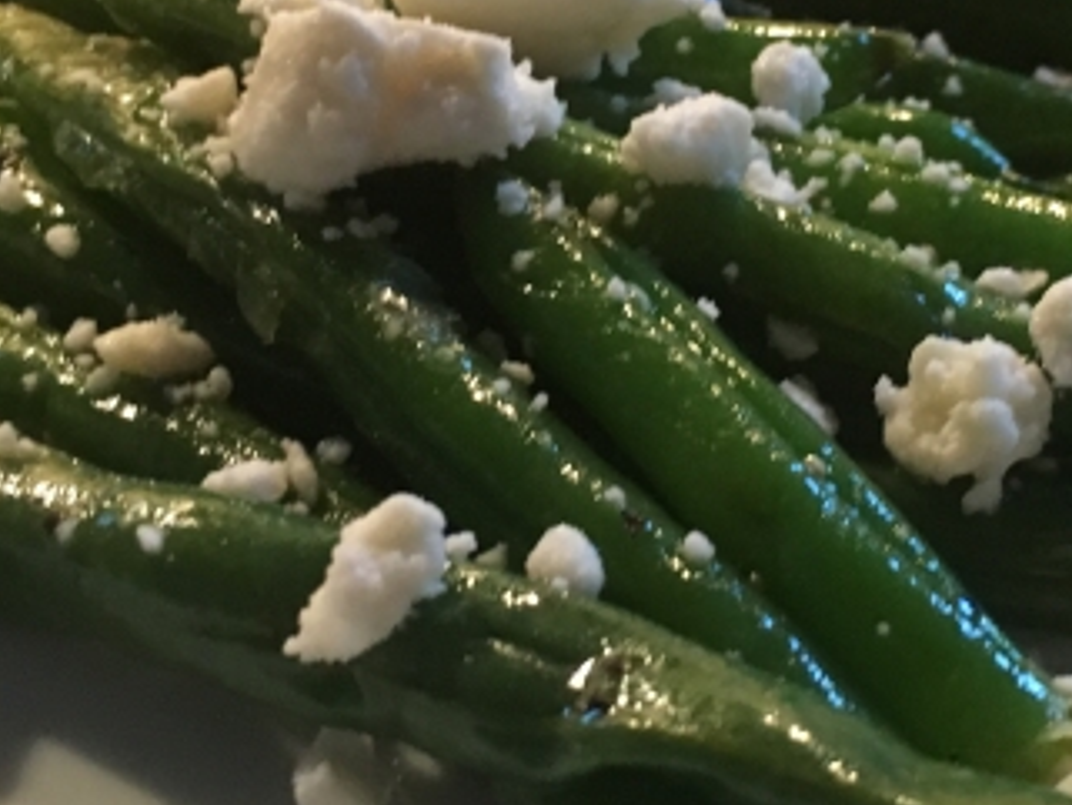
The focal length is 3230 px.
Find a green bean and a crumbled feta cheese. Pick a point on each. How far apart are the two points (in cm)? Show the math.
Green bean: at (652, 719), depth ≈ 16.8 cm
Crumbled feta cheese: at (379, 98), depth ≈ 18.8 cm
Offset across the image ≈ 3.7 cm
Depth offset = 18.8 - 16.8 = 2.0 cm
Distance = sqrt(offset across the image^2 + depth offset^2) = sqrt(3.7^2 + 2.0^2) = 4.2 cm
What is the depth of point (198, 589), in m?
0.178
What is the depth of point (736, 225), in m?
0.196
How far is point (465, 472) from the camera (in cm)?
18.5
